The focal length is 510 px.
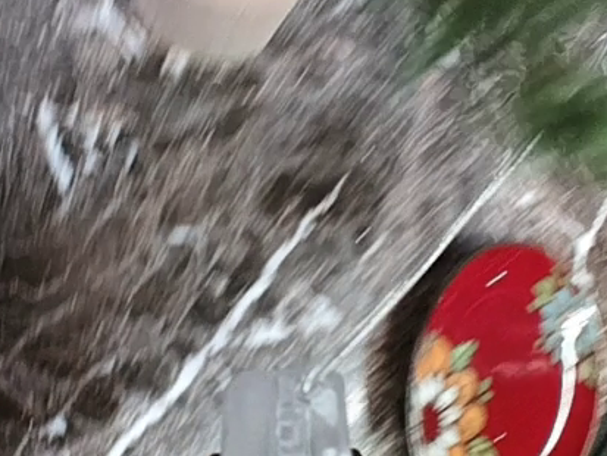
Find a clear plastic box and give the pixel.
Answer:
(256,437)

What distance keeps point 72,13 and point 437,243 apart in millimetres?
218

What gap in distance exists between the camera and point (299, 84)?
0.248 meters

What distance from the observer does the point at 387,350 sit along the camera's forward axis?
0.778 ft

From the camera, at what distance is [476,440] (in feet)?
0.790

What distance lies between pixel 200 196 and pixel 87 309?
6.8 cm

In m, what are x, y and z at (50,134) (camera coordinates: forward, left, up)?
(0.191, 0.106, 0.039)

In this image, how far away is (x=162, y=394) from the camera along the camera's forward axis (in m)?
0.190

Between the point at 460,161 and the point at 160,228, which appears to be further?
the point at 460,161

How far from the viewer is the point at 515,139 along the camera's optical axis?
0.312 m

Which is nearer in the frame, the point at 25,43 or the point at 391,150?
the point at 25,43

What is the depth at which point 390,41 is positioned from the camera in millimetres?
282

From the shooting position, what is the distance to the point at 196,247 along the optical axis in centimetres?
20.9

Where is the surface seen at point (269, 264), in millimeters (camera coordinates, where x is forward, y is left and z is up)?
(222, 15, -16)

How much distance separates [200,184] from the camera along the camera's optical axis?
0.708ft

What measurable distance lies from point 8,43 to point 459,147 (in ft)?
0.812

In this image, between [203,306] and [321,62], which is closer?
[203,306]

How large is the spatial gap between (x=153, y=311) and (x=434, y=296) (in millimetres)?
141
